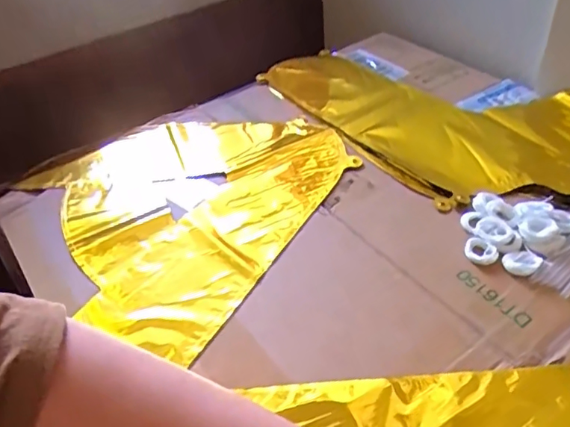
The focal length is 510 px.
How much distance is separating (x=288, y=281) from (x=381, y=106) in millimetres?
290

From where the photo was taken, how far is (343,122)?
597 mm

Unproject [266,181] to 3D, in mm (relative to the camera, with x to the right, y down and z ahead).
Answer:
(-18, -32, 507)

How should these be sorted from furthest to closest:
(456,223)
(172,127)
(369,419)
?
1. (172,127)
2. (456,223)
3. (369,419)

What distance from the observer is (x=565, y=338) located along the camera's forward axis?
365mm

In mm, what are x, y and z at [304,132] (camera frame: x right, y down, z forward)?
(23, -94, 591)

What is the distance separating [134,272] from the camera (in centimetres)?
44.9

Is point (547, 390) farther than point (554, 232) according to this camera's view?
No

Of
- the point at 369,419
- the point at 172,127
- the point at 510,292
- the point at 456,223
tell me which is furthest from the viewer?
the point at 172,127

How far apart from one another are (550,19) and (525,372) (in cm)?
43.5

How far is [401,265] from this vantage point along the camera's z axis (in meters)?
0.420

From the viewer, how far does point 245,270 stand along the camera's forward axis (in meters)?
0.436

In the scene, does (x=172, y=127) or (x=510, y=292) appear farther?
(x=172, y=127)

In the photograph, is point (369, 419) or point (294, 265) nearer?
point (369, 419)

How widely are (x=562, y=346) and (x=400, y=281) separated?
0.123 metres

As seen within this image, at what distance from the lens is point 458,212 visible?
0.466m

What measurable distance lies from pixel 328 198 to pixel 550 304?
0.208 meters

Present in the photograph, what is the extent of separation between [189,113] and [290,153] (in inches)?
7.26

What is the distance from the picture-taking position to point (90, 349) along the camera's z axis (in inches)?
10.91

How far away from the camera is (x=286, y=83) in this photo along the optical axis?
2.336 feet

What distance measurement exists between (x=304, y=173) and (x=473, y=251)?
0.588 ft

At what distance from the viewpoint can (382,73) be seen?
0.690 m

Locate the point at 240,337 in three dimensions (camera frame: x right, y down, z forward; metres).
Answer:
(-0.034, 0.095, 0.393)
